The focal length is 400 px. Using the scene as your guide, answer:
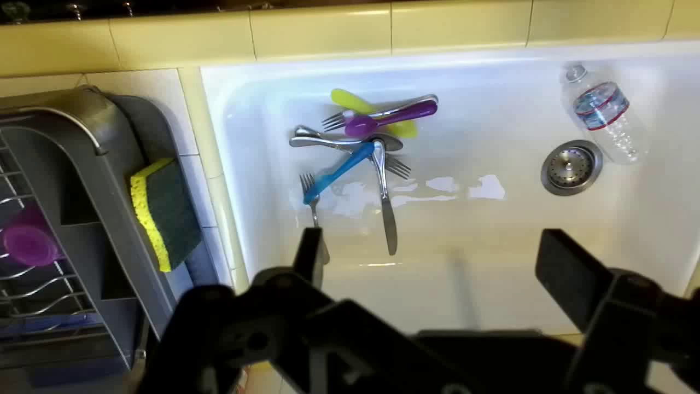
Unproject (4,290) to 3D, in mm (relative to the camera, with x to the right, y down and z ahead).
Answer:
(-481, 126, 555)

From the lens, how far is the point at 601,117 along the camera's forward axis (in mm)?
644

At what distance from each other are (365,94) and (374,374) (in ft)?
2.023

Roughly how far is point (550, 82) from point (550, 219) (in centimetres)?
26.4

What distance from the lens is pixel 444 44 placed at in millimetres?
472

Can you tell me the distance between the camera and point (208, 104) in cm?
49.5

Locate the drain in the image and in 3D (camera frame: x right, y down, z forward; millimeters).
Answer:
[570,166], at (390, -58, 719)

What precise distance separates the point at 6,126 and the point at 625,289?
1.511 feet

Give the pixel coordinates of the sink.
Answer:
(481, 224)

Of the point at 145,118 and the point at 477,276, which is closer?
the point at 145,118

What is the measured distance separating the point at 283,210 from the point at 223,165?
0.234m

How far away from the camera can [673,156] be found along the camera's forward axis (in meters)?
0.650

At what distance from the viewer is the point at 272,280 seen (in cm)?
11.5

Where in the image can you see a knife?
[388, 219]

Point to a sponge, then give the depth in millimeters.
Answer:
(167,213), 474 millimeters

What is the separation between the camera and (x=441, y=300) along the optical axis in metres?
0.757

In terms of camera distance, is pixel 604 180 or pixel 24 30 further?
pixel 604 180

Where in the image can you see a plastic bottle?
(607,115)

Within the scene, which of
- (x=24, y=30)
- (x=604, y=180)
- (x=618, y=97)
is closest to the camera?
(x=24, y=30)

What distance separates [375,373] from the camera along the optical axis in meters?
0.077

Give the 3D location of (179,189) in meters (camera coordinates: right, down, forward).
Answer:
(-0.222, -0.012, 0.514)

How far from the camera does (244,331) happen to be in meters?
0.111
